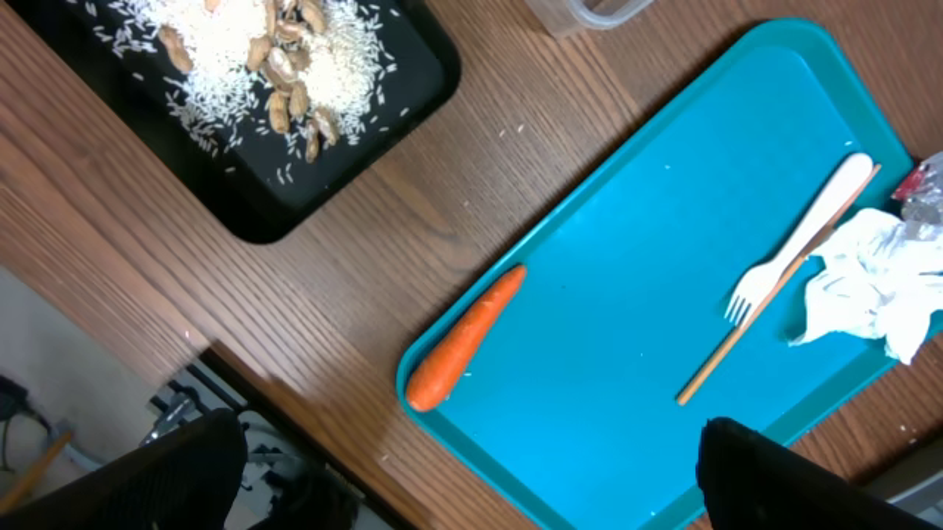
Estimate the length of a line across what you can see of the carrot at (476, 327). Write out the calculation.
Physical span ≈ 13.6 cm
Endpoints: (411, 407), (525, 268)
Apparent span = sqrt((525 - 411)^2 + (407 - 268)^2) = 180 px
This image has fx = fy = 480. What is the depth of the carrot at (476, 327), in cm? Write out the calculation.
Distance = focal length * physical span / apparent span = 480 * 13.6 / 180 = 36.3 cm
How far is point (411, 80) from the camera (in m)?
0.323
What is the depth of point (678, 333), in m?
0.392
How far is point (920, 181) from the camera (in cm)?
35.2
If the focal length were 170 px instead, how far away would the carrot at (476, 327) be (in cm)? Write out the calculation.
Distance = focal length * physical span / apparent span = 170 * 13.6 / 180 = 12.8 cm
